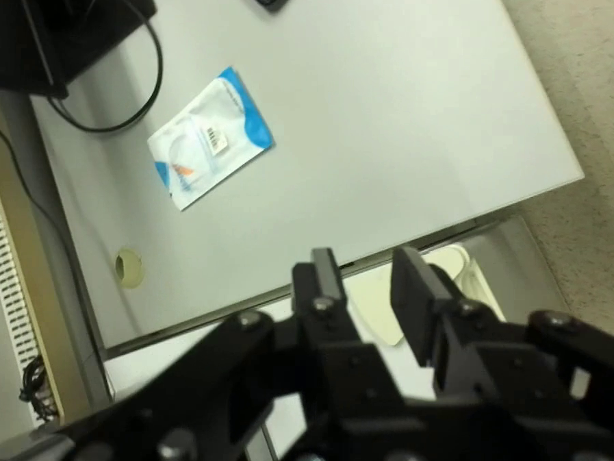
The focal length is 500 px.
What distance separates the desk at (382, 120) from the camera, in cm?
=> 64.0 cm
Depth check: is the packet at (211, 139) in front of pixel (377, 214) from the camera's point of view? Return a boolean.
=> false
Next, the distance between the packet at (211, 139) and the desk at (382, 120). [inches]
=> 10.4 in
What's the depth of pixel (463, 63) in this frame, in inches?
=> 23.5 in
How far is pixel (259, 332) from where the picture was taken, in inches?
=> 4.5 in
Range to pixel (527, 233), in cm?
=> 111.3 cm
